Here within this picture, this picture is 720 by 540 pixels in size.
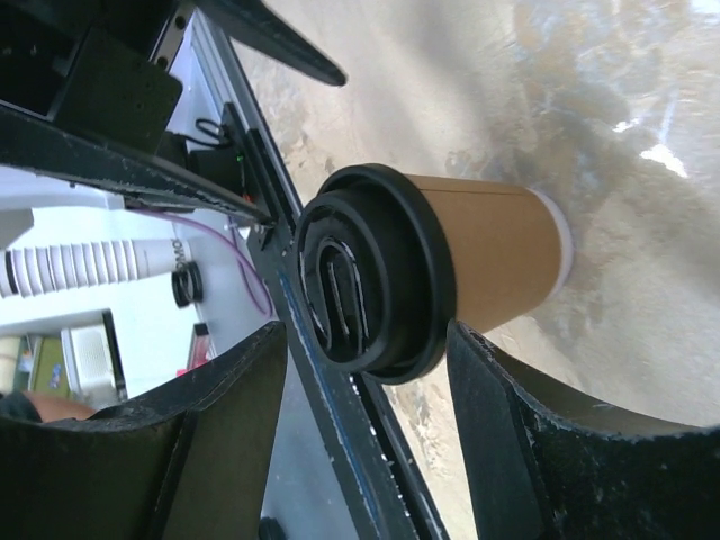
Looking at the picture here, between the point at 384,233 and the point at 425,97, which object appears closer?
the point at 384,233

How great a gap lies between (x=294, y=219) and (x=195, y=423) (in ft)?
1.368

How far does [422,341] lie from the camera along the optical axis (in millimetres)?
157

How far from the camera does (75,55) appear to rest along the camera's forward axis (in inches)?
6.54

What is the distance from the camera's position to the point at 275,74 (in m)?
0.457

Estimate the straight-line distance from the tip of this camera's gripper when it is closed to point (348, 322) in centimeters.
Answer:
2.4

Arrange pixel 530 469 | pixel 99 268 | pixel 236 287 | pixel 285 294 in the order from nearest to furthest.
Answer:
pixel 530 469, pixel 285 294, pixel 236 287, pixel 99 268

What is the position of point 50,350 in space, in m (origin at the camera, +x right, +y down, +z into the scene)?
(-1.610, 0.371, 2.208)

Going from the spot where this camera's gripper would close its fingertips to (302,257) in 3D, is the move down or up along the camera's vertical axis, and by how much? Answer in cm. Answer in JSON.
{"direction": "up", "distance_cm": 2.6}

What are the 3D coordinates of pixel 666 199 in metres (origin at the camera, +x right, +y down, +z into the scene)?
(0.115, -0.030, 0.169)

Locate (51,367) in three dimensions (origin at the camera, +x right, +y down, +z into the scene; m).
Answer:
(-1.585, 0.451, 2.182)

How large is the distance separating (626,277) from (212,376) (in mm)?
171

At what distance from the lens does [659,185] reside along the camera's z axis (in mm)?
170

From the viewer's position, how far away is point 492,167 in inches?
9.39

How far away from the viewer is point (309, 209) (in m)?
0.177

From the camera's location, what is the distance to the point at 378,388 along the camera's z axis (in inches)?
15.19

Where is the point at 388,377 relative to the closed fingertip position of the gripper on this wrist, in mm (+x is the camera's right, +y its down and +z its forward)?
(9, 21, 22)

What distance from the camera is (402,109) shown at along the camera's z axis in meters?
0.294

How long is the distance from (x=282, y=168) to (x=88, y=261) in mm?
571

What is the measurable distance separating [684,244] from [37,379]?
268.4cm

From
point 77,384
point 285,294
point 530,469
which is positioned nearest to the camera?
point 530,469

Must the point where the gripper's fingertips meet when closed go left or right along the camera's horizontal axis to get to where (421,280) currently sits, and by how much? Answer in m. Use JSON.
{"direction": "right", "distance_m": 0.019}

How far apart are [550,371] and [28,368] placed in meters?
2.635

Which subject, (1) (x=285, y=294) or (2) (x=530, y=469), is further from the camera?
(1) (x=285, y=294)

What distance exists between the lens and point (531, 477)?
0.071 m

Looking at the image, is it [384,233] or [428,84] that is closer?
[384,233]

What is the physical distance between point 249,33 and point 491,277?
13.2 centimetres
